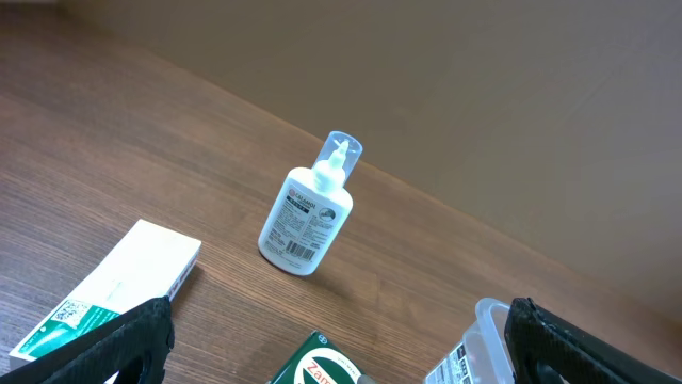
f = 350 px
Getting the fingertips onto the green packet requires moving 0.016 meters left, 0.140 meters down and 0.090 meters forward.
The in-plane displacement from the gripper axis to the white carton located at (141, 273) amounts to 0.136 meters left and 0.080 meters down.
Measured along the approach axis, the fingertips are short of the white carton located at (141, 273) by 0.115 meters.
